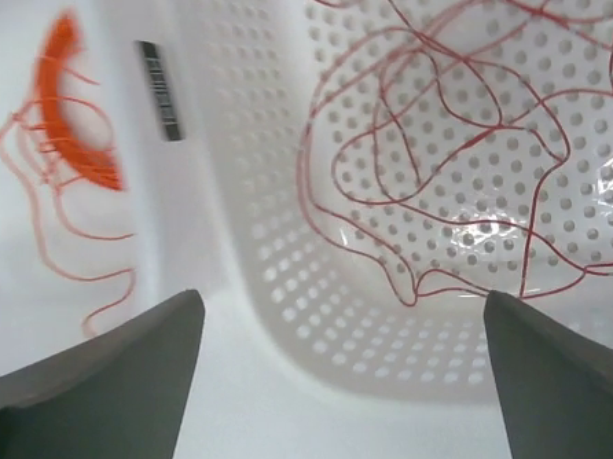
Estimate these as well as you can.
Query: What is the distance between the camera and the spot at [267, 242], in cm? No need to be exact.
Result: 29
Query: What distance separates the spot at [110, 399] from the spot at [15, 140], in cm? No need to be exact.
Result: 41
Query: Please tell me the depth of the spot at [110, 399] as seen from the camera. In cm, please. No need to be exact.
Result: 9
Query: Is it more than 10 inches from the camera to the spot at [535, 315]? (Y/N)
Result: N
